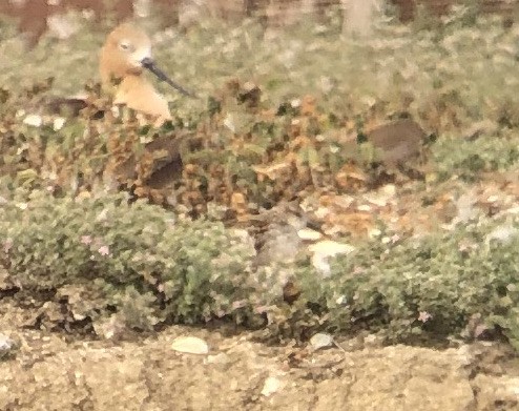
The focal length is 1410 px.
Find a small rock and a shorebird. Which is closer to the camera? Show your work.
Small rock: pixel (190, 345), depth ≈ 161.1 cm
Shorebird: pixel (131, 73), depth ≈ 197.9 cm
Compare the depths: 161.1 < 197.9
Answer: small rock
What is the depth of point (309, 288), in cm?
163.2
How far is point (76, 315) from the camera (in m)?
1.634
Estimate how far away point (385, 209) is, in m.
1.841
